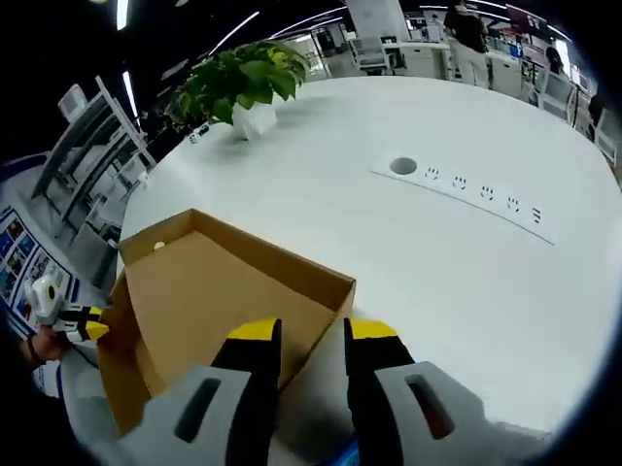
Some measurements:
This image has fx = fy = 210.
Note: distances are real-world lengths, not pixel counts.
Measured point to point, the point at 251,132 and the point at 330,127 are 0.24 meters apart.
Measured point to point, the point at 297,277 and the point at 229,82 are 0.48 meters apart.
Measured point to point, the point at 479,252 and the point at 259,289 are 0.24 meters apart.
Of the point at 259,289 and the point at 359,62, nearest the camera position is the point at 259,289.
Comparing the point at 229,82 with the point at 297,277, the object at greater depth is the point at 229,82.
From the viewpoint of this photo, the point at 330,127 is 0.43 meters away.
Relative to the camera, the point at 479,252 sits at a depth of 0.16 meters.
